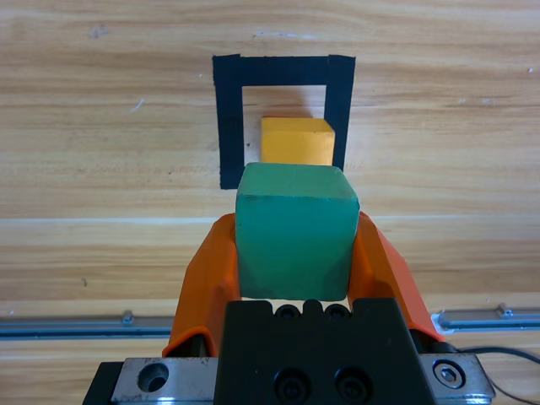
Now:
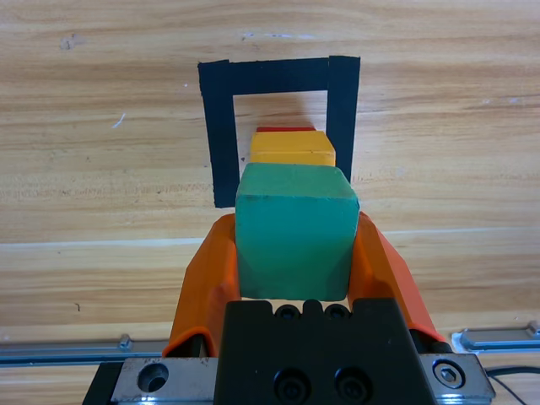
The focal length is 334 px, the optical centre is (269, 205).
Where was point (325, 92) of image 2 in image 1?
[324, 87]
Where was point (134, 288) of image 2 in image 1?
[140, 265]
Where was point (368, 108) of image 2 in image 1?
[361, 102]
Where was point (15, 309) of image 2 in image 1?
[24, 283]
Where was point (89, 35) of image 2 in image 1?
[115, 26]
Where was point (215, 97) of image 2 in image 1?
[226, 87]
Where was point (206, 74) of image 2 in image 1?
[219, 66]
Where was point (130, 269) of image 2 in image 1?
[137, 246]
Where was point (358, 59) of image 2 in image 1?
[353, 59]
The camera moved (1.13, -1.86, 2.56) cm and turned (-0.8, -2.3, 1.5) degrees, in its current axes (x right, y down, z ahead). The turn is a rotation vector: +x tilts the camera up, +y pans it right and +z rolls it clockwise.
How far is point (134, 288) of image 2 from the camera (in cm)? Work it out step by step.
In image 1: (140, 265)
Lens distortion: small
Corrected for the turn = (140, 265) rotated by (0.8, 2.3, -1.5) degrees = (157, 262)
Parallax in y = 262 - 288 = -26 px
Pixels from centre = 262 - 205 = 57 px
Depth = (focal length * move down - pixels from centre * move ahead) / parallax = (334 * (-1.86) - 57 * 2.56) / (-26) = (-621.24 - 145.92) / (-26) = -767.16 / (-26) = 29.5 cm
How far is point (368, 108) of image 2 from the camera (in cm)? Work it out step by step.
In image 1: (361, 102)
Lens distortion: small
Corrected for the turn = (361, 102) rotated by (0.8, 2.3, -1.5) degrees = (373, 93)
Parallax in y = 93 - 108 = -15 px
Pixels from centre = 93 - 205 = -112 px
Depth = (focal length * move down - pixels from centre * move ahead) / parallax = (334 * (-1.86) - (-112) * 2.56) / (-15) = (-621.24 - (-286.72)) / (-15) = -334.52 / (-15) = 22.3 cm
